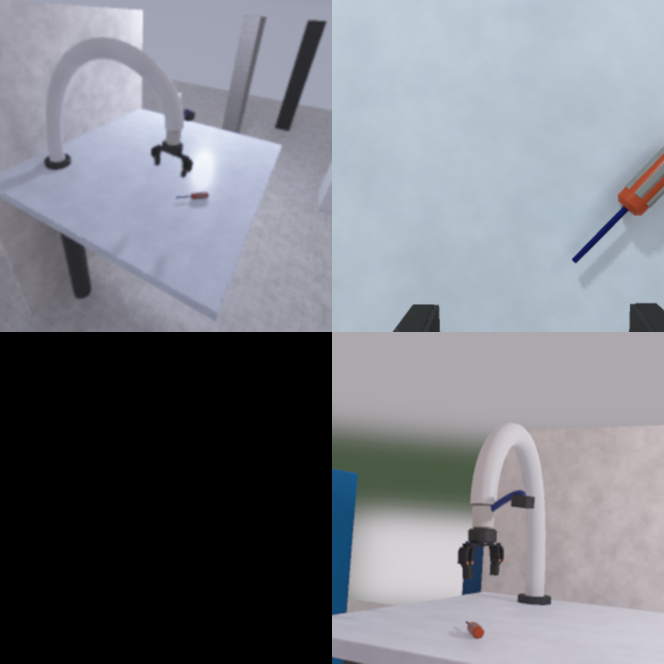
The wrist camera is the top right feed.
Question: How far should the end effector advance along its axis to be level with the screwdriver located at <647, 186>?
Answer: 0.071 m

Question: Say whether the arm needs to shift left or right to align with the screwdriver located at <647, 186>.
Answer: Right

